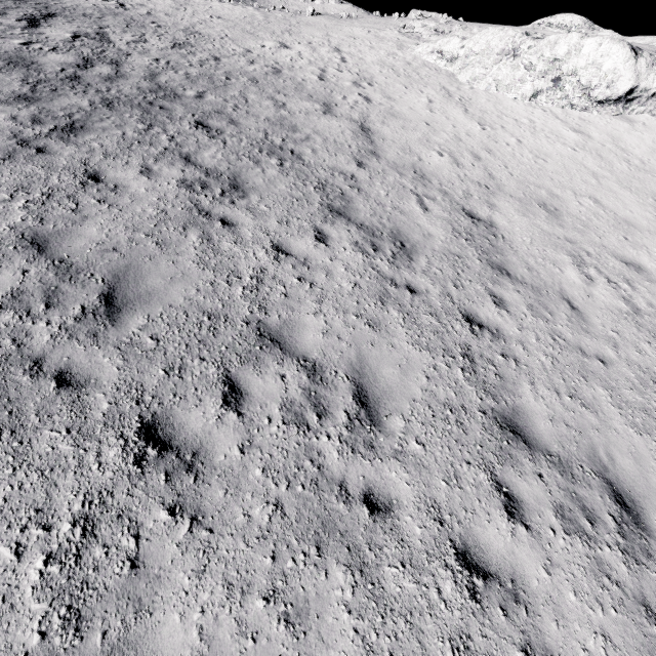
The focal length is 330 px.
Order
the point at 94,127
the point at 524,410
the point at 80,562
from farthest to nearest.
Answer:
1. the point at 94,127
2. the point at 524,410
3. the point at 80,562

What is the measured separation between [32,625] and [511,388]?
6.66 meters

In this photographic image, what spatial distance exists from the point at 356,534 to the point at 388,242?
592 centimetres

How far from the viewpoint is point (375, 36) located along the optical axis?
21.8 m

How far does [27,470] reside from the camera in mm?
3412

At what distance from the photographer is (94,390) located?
4.09 m

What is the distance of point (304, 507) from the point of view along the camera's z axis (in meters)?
3.89

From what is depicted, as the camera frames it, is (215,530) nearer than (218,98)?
Yes

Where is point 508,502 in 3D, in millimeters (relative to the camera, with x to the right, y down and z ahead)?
(2497, 2412, 4527)

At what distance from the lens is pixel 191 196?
7121 millimetres

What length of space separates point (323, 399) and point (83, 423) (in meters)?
2.96

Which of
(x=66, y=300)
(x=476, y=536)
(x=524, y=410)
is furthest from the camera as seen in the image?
(x=524, y=410)

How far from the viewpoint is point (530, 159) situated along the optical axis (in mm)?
12242

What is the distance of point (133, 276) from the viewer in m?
5.36

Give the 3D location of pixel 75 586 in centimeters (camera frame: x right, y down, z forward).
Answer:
(-232, 237, 301)

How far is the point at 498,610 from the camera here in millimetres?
3736

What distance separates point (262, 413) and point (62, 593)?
2.47 m

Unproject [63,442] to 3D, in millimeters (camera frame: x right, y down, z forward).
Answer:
(-2952, 1273, 3654)

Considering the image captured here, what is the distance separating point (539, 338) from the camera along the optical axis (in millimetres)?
6691

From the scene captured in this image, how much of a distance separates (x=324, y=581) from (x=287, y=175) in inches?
335

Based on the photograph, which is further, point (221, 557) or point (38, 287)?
point (38, 287)

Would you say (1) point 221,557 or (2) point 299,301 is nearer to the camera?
(1) point 221,557

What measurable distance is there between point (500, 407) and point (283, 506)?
386 centimetres
